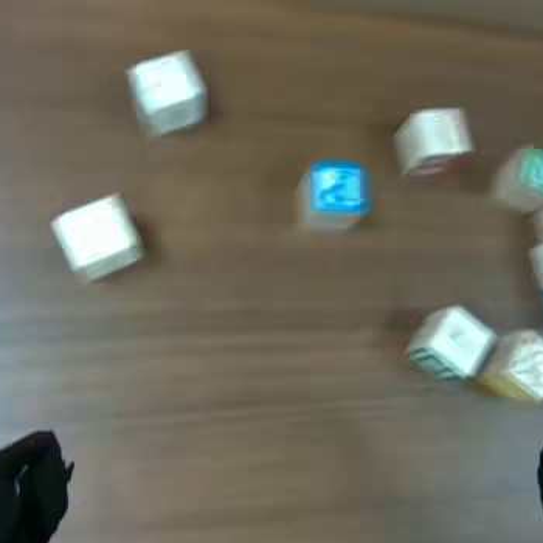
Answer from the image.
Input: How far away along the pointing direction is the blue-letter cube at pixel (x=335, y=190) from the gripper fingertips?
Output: 0.21 m
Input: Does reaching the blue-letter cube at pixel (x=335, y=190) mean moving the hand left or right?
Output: right
